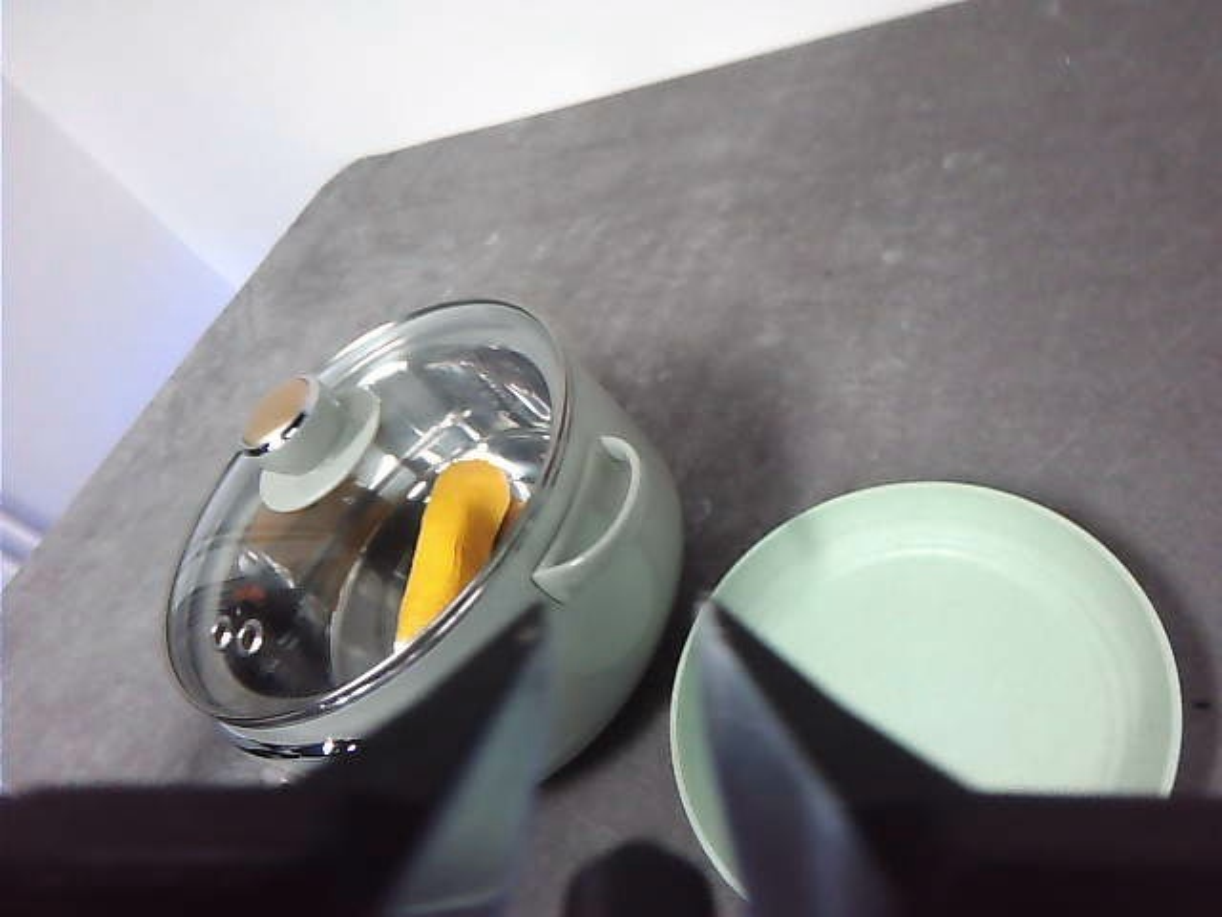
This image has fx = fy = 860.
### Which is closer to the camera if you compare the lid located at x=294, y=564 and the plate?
Pretty sure it's the plate.

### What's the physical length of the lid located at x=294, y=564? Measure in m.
It measures roughly 0.231 meters.

